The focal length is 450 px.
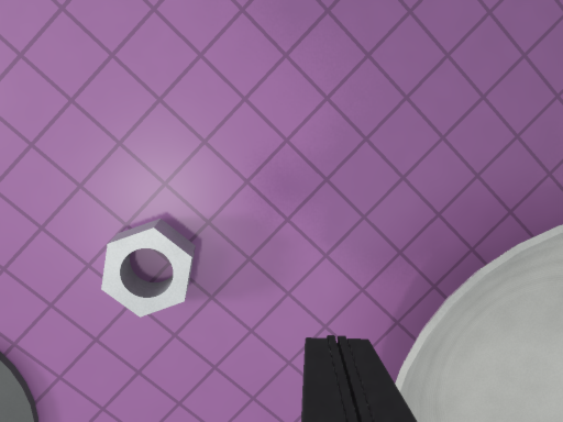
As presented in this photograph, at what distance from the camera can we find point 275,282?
0.20m

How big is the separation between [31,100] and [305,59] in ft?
0.35

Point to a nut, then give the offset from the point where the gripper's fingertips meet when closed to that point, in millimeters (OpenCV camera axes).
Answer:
(139, 288), offset (-71, -6, 70)

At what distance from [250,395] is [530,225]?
15.0 cm

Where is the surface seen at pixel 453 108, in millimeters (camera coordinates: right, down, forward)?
(73, -44, 193)

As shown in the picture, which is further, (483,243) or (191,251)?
(483,243)

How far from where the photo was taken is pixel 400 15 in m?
0.18

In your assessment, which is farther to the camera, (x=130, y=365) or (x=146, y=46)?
(x=130, y=365)

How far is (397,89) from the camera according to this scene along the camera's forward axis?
7.46 inches

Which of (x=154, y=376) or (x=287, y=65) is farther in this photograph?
(x=154, y=376)

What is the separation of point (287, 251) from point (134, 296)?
2.58 inches

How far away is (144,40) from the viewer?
0.577 feet

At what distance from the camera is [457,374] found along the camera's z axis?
8.44 inches

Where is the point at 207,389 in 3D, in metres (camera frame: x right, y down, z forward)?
(-0.034, 0.082, 0.208)

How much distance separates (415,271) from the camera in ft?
0.68

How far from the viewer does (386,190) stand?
0.648 feet

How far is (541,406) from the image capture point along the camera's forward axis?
22.3 cm

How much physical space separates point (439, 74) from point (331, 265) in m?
0.09
